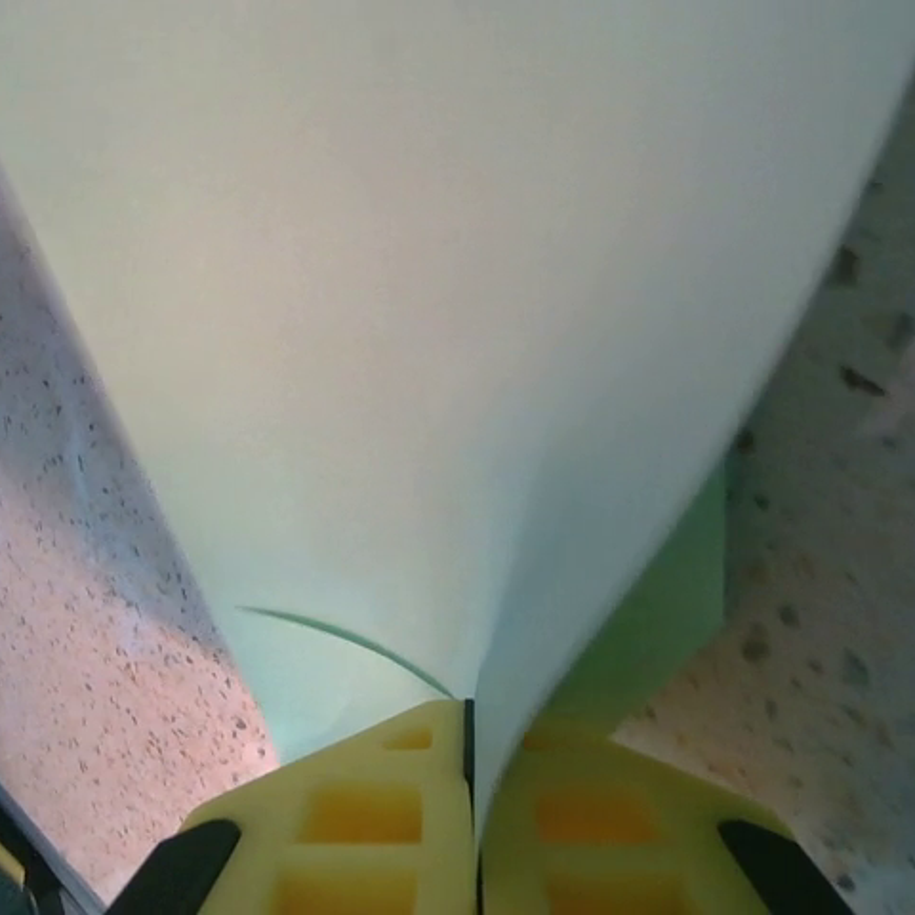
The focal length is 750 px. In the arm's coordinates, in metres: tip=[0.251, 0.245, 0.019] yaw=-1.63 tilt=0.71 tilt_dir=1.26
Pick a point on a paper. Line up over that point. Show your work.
Paper: pixel (424, 284)
Going straight down, the gripper lands at: (536, 696)
Offset right in the picture ≈ -0.017 m
Offset up in the picture ≈ 0.054 m
Picture right, in the arm's axes = (cos(yaw), sin(yaw)) = (cos(-1.63), sin(-1.63)) = (-0.059, -0.998)
Picture up, in the arm's axes = (-sin(yaw), cos(yaw)) = (0.998, -0.059)
Move = offset right × picture right + offset up × picture up = -0.017 × (-0.059, -0.998) + 0.054 × (0.998, -0.059) = (0.055, 0.014) m
New position = tip + move = (0.251, 0.245) + (0.055, 0.014) = (0.306, 0.259) m
Distance to move = √(0.055² + 0.014²) = 0.057 m
Lined up already (within 0.02 m)? 0.057 ≥ 0.02, so no
